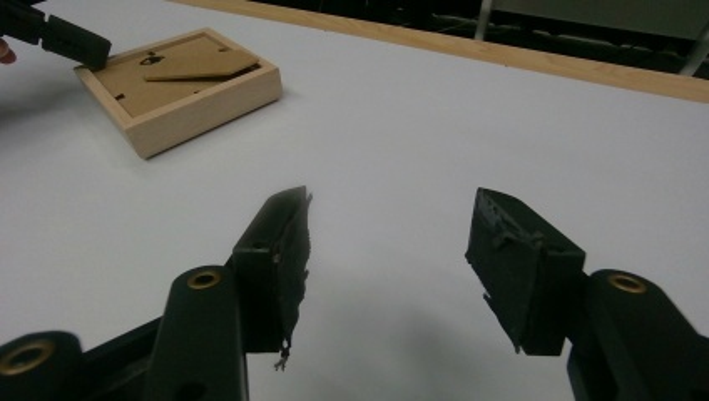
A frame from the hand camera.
Query: Is it the case that the spot at pixel (515, 186) lies farther from the camera than the spot at pixel (418, 360)?
Result: Yes.
Query: How far does the camera sit from the spot at pixel (433, 45), in centimetres? Answer in a sentence.
Result: The spot at pixel (433, 45) sits about 42.6 centimetres away.
Query: Of the spot at pixel (527, 253) and the spot at pixel (403, 152), which has the smaller depth? Answer in a sentence.
Result: The spot at pixel (527, 253) is in front.
Query: Depth reading at the spot at pixel (52, 19), in centimetres? Tell me briefly.
Result: Approximately 26.4 centimetres.
